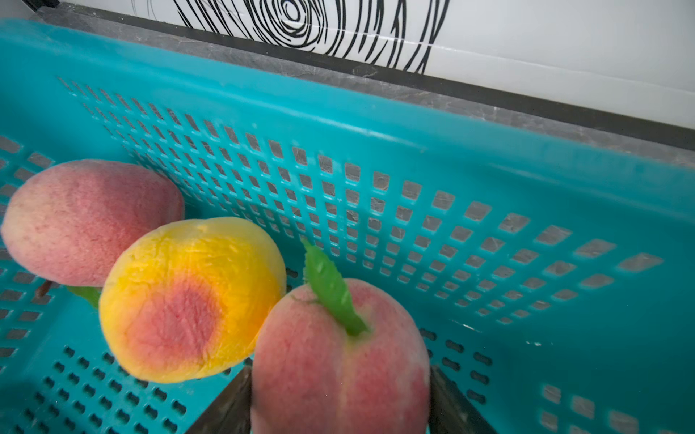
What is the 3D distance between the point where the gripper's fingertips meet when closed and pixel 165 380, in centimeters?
7.1

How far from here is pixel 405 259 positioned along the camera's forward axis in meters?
0.12

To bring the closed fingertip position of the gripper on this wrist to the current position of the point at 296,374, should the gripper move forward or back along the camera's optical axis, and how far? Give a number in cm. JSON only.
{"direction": "back", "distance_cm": 2.3}

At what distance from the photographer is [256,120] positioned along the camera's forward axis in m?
0.09

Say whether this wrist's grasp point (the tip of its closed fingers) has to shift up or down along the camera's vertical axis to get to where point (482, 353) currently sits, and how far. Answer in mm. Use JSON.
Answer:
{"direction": "down", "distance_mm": 20}

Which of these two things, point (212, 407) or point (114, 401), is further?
point (114, 401)

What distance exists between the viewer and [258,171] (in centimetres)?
11.2

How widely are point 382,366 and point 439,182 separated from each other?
2.18 inches

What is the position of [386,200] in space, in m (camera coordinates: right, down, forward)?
(0.017, -0.005, 0.091)

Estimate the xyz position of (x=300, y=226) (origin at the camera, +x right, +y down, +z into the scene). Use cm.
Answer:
(-2.3, 0.6, 13.9)

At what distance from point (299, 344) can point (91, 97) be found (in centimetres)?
15.5

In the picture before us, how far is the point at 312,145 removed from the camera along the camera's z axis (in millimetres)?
85

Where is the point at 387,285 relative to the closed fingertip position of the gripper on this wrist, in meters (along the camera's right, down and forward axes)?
(0.028, -0.011, 0.052)

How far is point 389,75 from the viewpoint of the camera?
24.2 centimetres

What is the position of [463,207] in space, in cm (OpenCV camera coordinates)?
(4.0, -0.2, 7.8)

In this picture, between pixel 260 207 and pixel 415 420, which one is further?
pixel 260 207

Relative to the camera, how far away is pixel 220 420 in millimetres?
66

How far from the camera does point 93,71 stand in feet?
0.35

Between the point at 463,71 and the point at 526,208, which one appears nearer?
the point at 526,208

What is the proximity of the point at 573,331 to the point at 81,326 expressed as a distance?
0.923 feet

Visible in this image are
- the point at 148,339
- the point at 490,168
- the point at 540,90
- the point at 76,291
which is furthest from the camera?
the point at 540,90

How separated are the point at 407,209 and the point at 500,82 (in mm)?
207

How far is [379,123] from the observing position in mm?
71

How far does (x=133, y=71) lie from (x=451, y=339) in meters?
0.19

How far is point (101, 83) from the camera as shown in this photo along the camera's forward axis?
0.361 ft

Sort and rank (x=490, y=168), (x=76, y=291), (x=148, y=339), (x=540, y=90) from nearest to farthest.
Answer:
(x=490, y=168)
(x=148, y=339)
(x=76, y=291)
(x=540, y=90)

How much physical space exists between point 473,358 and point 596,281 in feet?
0.26
